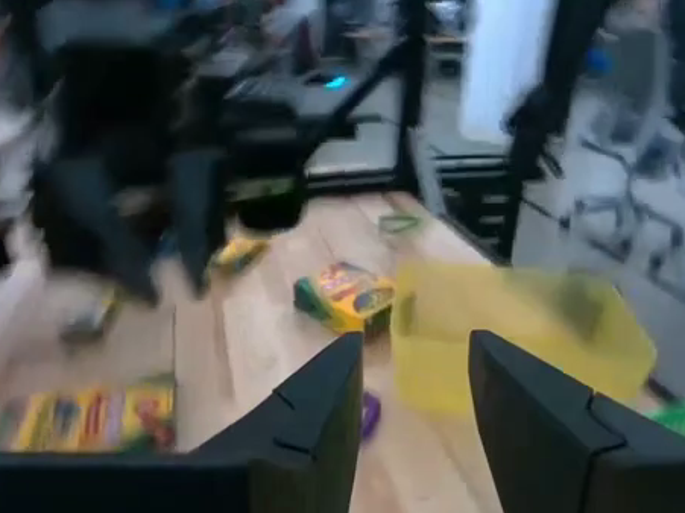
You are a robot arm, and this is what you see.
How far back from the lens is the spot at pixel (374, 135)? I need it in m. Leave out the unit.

1.145

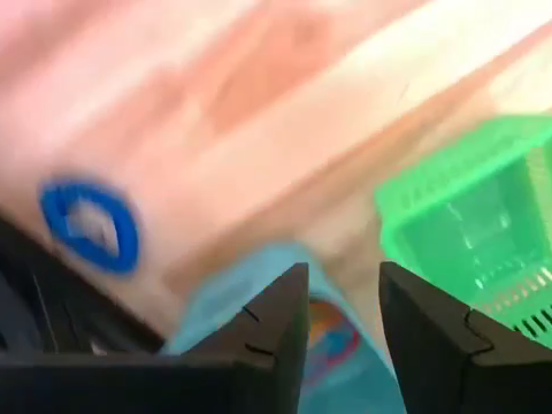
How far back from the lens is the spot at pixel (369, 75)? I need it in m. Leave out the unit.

0.189

